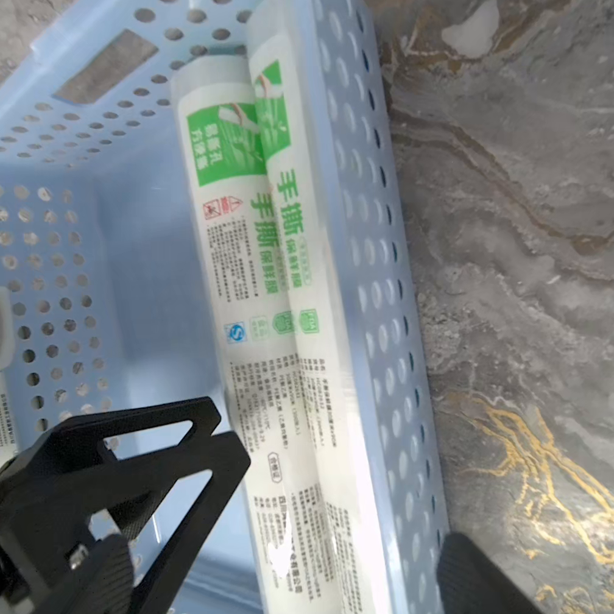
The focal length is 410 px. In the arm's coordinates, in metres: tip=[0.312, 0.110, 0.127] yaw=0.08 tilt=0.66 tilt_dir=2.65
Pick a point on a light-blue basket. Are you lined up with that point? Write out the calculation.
Light-blue basket: pixel (73, 175)
Going straight down, the gripper lands at: (375, 470)
Error right in the picture: about -0.263 m
Error up in the picture: about 0.128 m
Picture right, in the arm's axes = (cos(yaw), sin(yaw)) = (cos(0.08), sin(0.08)) = (0.997, 0.080)
Picture up, in the arm's axes = (-sin(yaw), cos(yaw)) = (-0.080, 0.997)
Move = error right * picture right + error up * picture up = -0.263 * (0.997, 0.080) + 0.128 * (-0.080, 0.997) = (-0.272, 0.107) m
New position = tip + move = (0.312, 0.110) + (-0.272, 0.107) = (0.040, 0.217) m
Length of the move = sqrt((-0.272)^2 + 0.107^2) = 0.292 m
Lined up (within 0.02 m)? 0.292 >= 0.02, so no
